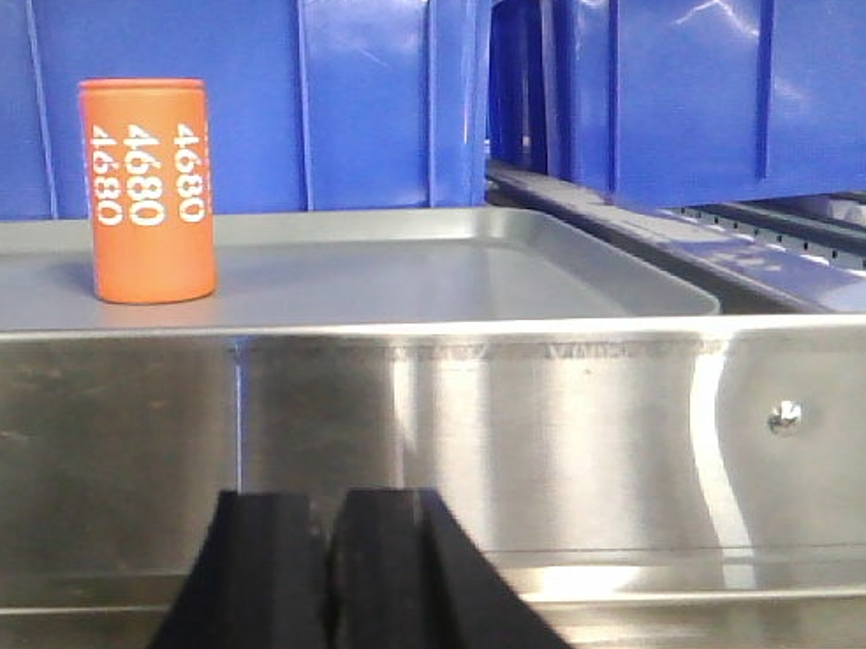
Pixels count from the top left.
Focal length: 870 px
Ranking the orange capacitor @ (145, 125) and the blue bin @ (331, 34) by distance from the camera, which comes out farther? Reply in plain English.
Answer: Of the orange capacitor @ (145, 125) and the blue bin @ (331, 34), the more distant from the viewpoint is the blue bin.
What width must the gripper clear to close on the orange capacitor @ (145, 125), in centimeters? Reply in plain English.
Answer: The orange capacitor @ (145, 125) measures 4.4 centimeters across.
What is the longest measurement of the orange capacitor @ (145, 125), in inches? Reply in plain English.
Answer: End to end, the orange capacitor @ (145, 125) spans about 3.2 inches.
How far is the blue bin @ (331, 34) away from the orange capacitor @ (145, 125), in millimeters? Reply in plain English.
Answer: A string stretched from the blue bin @ (331, 34) to the orange capacitor @ (145, 125) would measure 183 millimeters.
